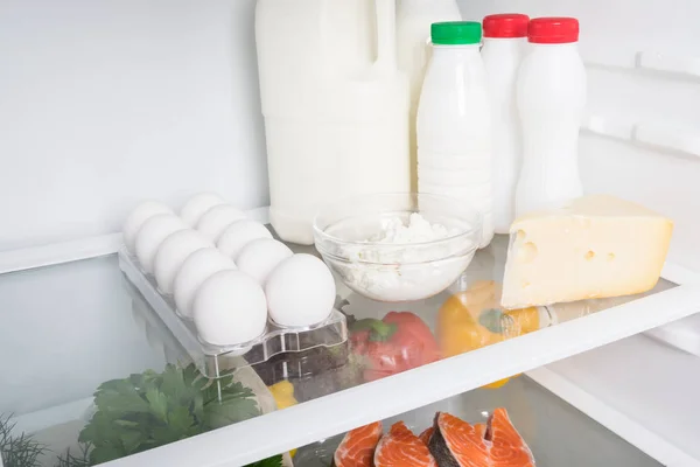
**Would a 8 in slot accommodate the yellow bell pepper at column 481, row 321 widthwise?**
yes

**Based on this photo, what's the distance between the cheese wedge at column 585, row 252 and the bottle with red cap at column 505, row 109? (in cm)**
17.8 cm

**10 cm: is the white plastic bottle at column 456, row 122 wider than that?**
no

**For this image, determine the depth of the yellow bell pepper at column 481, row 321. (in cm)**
89.7 cm

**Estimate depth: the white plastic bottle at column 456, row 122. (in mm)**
987 mm

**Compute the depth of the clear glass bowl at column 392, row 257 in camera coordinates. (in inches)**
36.0 in

